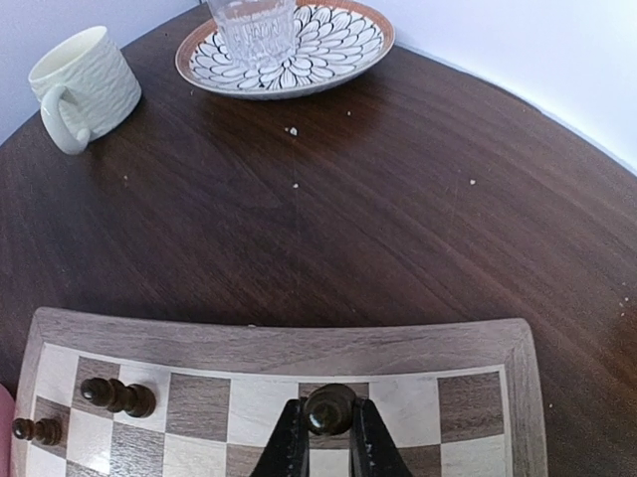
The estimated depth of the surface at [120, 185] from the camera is twenty-four centimetres.
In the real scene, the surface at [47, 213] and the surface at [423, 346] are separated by thirty-one centimetres, point to point.
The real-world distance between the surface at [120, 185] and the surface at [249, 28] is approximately seventeen centimetres.
